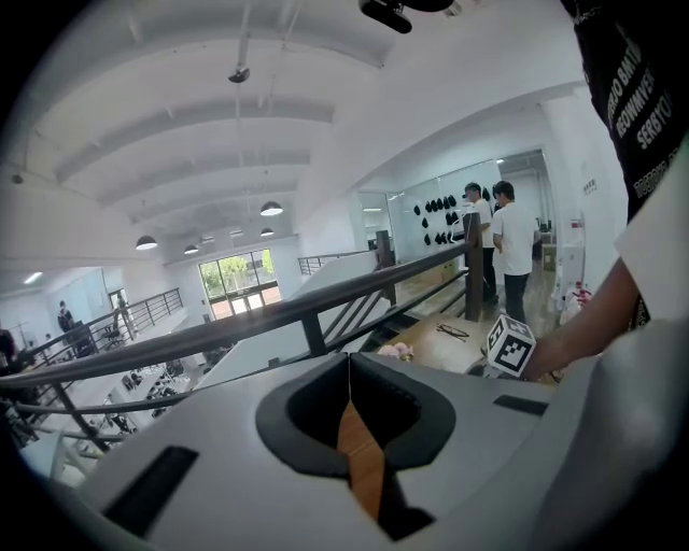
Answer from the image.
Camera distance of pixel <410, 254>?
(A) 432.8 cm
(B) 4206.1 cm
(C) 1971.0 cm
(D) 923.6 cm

(A) 432.8 cm

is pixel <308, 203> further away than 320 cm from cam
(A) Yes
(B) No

(A) Yes

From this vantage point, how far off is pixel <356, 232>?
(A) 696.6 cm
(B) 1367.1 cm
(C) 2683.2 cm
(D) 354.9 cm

(D) 354.9 cm

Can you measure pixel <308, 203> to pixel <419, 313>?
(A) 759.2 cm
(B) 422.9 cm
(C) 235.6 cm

(B) 422.9 cm

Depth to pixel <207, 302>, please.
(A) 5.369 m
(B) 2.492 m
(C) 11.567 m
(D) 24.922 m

(A) 5.369 m

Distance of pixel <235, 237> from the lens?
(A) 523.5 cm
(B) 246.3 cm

(A) 523.5 cm

